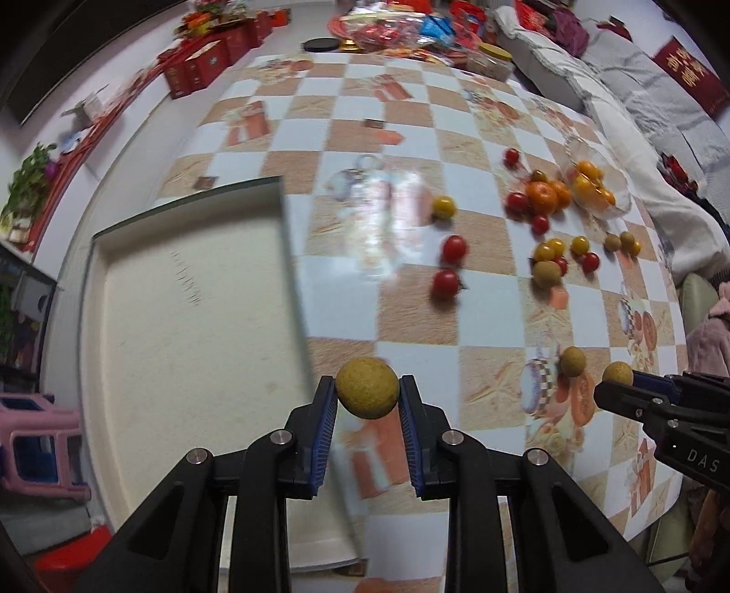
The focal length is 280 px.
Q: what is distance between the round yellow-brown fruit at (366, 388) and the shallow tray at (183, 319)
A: 170 millimetres
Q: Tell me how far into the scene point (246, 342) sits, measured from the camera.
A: 192 millimetres
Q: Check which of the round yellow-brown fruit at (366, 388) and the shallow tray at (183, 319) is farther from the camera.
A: the shallow tray
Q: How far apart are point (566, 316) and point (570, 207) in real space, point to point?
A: 159 millimetres
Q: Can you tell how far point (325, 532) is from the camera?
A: 157 millimetres
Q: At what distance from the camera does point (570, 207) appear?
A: 272 millimetres
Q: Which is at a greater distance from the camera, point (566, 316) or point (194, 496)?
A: point (566, 316)
